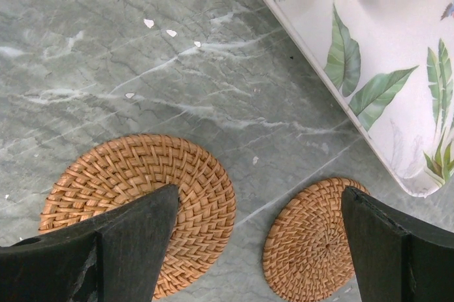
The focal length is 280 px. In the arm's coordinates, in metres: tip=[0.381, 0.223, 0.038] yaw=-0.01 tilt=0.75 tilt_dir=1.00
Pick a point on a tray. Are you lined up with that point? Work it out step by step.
Tray: pixel (421, 63)
Going straight down, the gripper lands at: (238, 174)
Gap right in the image ~ 0.147 m
Gap up in the image ~ 0.068 m
Image right, in the arm's axes = (cos(yaw), sin(yaw)) = (cos(-0.01), sin(-0.01)) = (1.000, -0.010)
Image up, in the arm's axes = (-sin(yaw), cos(yaw)) = (0.010, 1.000)
Move = gap right * image right + gap up * image up = 0.147 * (1.000, -0.010) + 0.068 * (0.010, 1.000) = (0.148, 0.067) m
Goal = tip + move = (0.381, 0.223) + (0.148, 0.067) = (0.529, 0.290) m
Length of the move = sqrt(0.148**2 + 0.067**2) = 0.162 m
Lined up (within 0.02 m)? 0.162 >= 0.02, so no
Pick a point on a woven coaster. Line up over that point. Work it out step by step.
Woven coaster: pixel (140, 162)
Going straight down, the gripper lands at: (238, 174)
Gap right in the image ~ -0.054 m
Gap up in the image ~ 0.015 m
Image right, in the arm's axes = (cos(yaw), sin(yaw)) = (cos(-0.01), sin(-0.01)) = (1.000, -0.010)
Image up, in the arm's axes = (-sin(yaw), cos(yaw)) = (0.010, 1.000)
Move = gap right * image right + gap up * image up = -0.054 * (1.000, -0.010) + 0.015 * (0.010, 1.000) = (-0.054, 0.016) m
Goal = tip + move = (0.381, 0.223) + (-0.054, 0.016) = (0.327, 0.239) m
Length of the move = sqrt((-0.054)**2 + 0.016**2) = 0.056 m
Lined up to begin with (within 0.02 m)? 0.056 >= 0.02, so no
